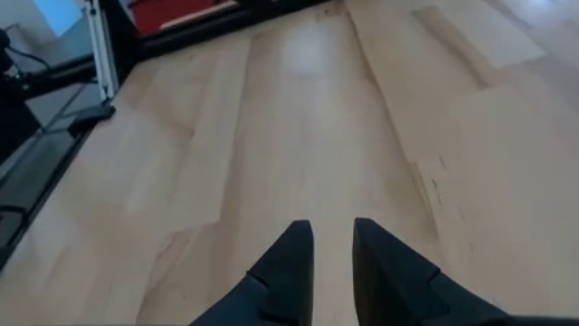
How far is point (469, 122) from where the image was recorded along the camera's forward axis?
30.5 cm

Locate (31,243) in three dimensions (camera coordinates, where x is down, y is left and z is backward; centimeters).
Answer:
(6.9, 22.0, -35.4)

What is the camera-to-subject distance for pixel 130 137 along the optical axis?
45.8 cm

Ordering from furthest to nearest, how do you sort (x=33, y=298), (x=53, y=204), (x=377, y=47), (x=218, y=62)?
(x=218, y=62), (x=377, y=47), (x=53, y=204), (x=33, y=298)

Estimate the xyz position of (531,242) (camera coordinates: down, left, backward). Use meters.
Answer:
(0.040, -0.123, -0.216)

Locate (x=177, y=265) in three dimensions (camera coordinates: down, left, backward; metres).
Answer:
(0.068, 0.075, -0.280)

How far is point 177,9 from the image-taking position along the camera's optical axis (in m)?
2.186

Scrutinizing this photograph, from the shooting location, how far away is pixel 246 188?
0.323 m

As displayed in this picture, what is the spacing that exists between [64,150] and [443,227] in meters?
0.430

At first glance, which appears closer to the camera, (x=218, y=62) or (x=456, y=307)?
(x=456, y=307)

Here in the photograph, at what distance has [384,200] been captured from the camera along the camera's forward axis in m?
0.270

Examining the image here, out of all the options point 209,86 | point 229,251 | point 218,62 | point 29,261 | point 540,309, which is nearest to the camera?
point 540,309

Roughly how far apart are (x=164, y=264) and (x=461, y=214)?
0.630ft

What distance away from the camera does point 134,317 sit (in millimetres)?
256

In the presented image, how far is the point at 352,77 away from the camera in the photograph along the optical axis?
411 millimetres

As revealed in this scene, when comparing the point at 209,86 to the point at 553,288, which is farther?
the point at 209,86

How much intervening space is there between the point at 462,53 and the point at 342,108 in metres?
0.122

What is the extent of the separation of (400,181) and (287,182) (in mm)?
82

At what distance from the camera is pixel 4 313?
0.964 ft

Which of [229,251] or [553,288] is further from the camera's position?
[229,251]

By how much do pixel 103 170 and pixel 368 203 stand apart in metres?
0.277

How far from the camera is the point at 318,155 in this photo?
0.329 m
